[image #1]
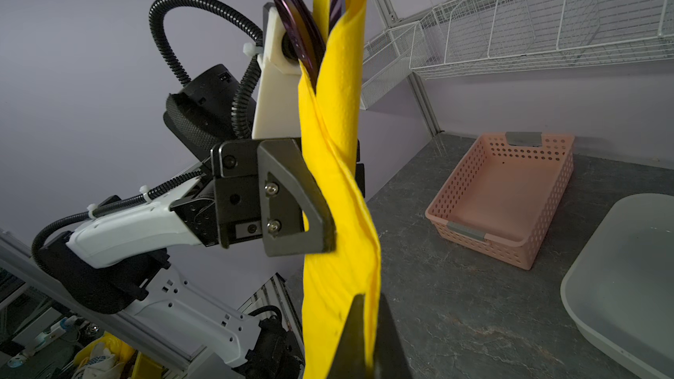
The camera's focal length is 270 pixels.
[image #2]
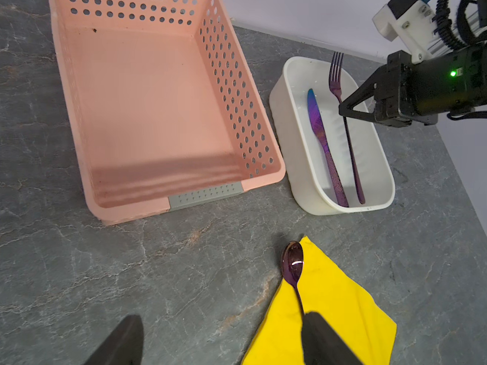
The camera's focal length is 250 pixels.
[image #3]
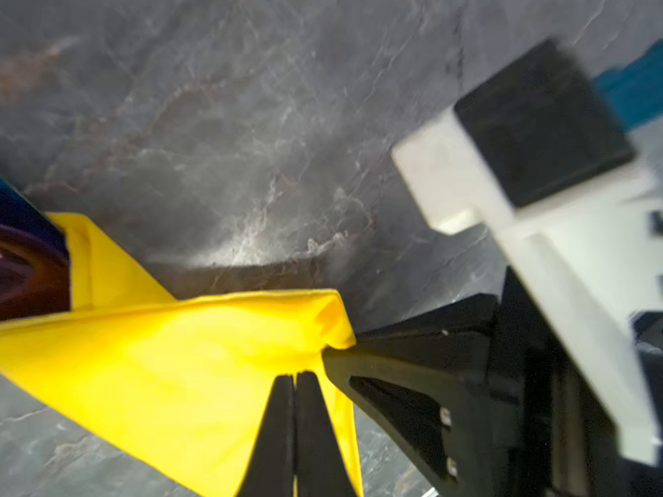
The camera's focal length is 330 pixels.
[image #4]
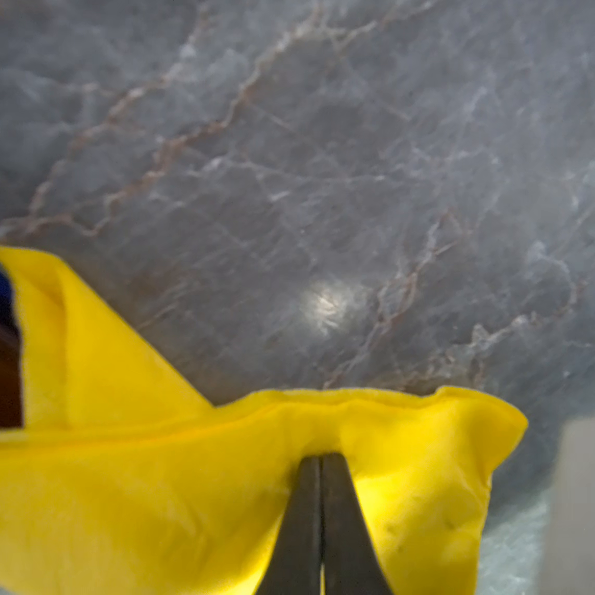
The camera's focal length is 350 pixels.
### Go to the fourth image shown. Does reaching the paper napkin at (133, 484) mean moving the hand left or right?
left

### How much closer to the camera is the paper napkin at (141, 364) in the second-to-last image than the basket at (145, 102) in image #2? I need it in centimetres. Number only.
22

